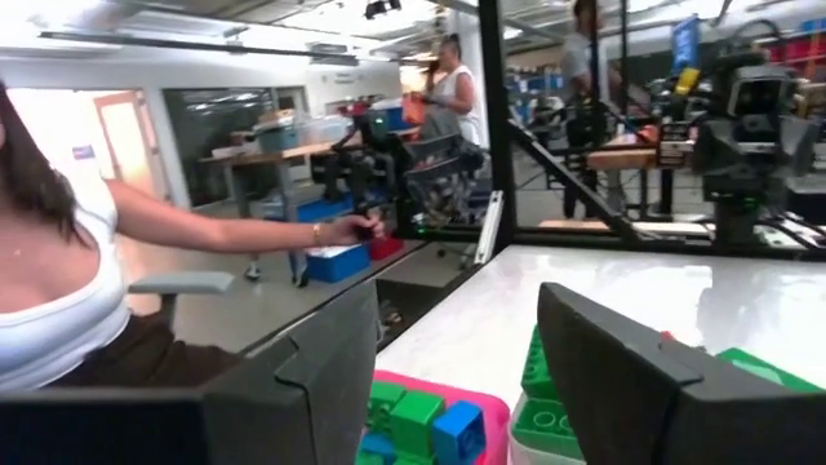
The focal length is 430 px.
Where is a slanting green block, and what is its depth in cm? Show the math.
Position in the image: (385, 393)
Endpoints: (379, 431), (390, 382)
Apparent span = √((390 − 379)² + (431 − 382)²) = 50 px
Actual span ≈ 3.4 cm
Depth = focal length × actual span / apparent span = 430 × 3.4 / 50 = 29.2 cm
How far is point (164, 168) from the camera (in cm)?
466.9
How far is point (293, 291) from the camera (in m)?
2.925
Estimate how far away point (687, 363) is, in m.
0.064
